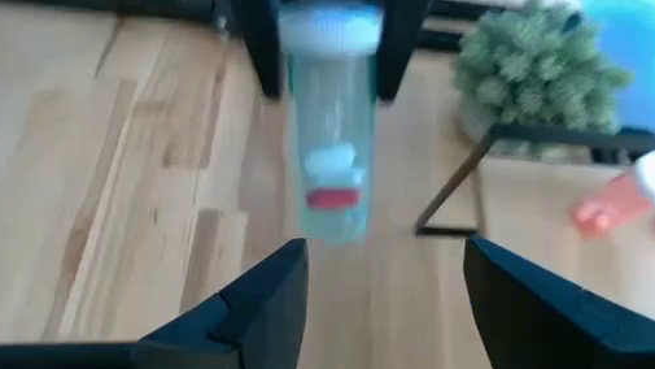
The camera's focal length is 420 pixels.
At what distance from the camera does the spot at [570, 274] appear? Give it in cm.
Approximately 23.6 cm
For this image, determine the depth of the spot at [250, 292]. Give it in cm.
Approximately 7.5 cm
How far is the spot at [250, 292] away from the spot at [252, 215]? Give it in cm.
Approximately 32.5 cm
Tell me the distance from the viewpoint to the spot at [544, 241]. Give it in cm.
Approximately 24.3 cm
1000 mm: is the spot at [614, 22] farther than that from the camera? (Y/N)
Y
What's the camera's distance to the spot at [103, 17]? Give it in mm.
Approximately 481 mm
